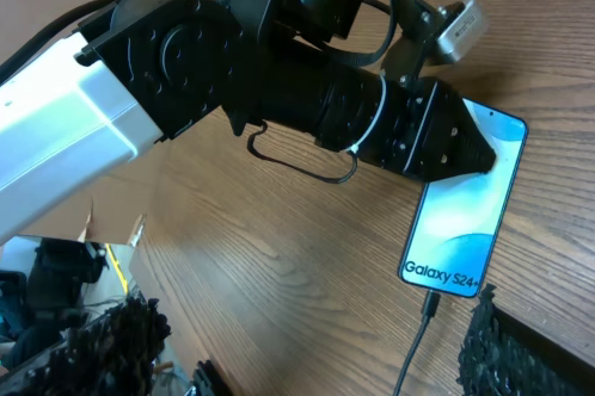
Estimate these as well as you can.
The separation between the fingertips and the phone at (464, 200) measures 26.2 centimetres.
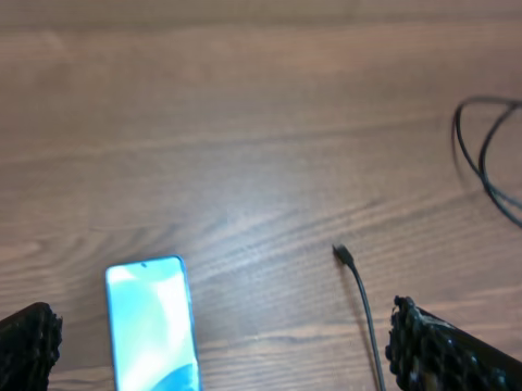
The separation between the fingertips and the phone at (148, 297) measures 26.0 centimetres.
